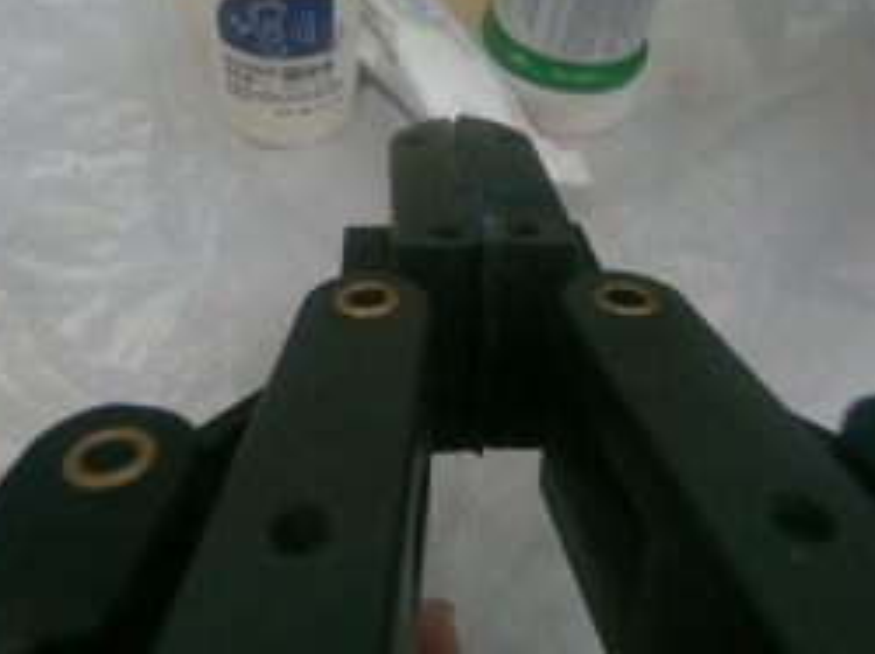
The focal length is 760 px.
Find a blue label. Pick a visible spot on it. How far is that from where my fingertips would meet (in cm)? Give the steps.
Where the fingertips would meet: at (447, 202), depth: about 10.8 cm
Blue label: at (271, 26), depth: about 14.9 cm
Ahead = object depth - fingertip depth = 14.9 - 10.8 = 4.1 cm
Right of the fingertips: about -3.3 cm
Down from the fingertips: about -3.6 cm
Total distance = sqrt(ahead^2 + right^2 + down^2) = sqrt(4.1^2 + (-3.3)^2 + (-3.6)^2) = 6.4 cm
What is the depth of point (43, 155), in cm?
15.4
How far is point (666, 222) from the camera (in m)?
0.162
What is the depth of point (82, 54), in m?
0.175
